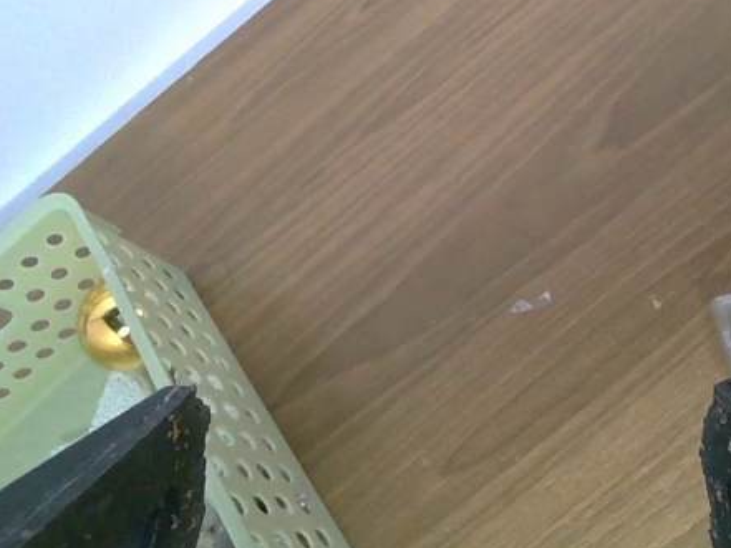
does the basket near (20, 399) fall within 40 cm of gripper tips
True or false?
True
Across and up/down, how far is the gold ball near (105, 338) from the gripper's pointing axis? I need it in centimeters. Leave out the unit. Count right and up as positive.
(-15.7, -11.6)
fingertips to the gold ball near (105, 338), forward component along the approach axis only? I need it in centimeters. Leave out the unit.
16.6
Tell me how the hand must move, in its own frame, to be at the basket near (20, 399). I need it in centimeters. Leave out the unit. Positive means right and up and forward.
(-21.9, -16.6, 18.1)
